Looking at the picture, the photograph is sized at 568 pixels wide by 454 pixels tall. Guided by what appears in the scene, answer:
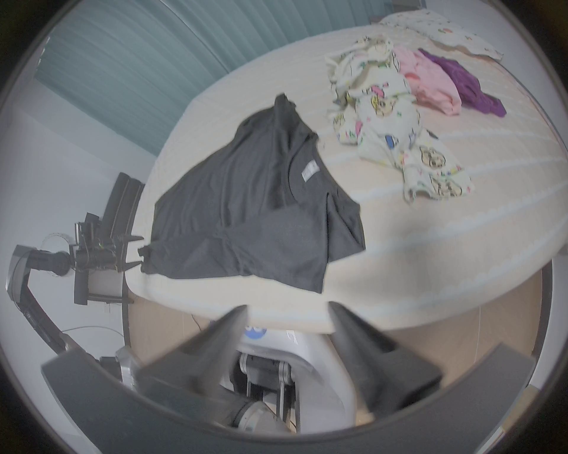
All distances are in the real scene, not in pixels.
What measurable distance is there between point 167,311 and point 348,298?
4.653ft

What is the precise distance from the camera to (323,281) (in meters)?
0.188

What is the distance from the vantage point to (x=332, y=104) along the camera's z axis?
27.5cm

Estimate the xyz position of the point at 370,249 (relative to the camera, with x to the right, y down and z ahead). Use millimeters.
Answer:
(109, 28, 176)

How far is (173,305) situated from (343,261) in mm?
413

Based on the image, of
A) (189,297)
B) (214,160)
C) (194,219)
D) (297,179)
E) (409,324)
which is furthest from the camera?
(214,160)

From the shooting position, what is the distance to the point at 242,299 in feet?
0.744

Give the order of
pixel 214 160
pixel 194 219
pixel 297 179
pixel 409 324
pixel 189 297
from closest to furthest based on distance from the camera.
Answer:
pixel 409 324 < pixel 297 179 < pixel 189 297 < pixel 194 219 < pixel 214 160

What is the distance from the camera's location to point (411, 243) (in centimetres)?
15.6

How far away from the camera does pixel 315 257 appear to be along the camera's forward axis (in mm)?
197

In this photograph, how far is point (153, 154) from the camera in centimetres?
179.3

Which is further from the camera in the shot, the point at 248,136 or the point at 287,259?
the point at 248,136

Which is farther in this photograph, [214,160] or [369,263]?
[214,160]

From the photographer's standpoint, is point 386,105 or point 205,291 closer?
point 386,105

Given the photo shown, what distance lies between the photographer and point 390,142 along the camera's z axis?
15.9 cm

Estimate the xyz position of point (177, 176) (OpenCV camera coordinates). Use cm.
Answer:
(-38.2, -18.4, 47.1)

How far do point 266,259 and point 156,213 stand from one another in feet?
1.569

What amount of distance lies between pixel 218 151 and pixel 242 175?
15.2 cm

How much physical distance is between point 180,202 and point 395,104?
0.512m

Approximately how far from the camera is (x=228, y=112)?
0.467 m

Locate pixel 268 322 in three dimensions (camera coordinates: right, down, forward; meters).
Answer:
(-0.023, 0.144, 0.210)

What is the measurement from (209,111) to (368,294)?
87.9 centimetres

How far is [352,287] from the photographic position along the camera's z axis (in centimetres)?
17.2
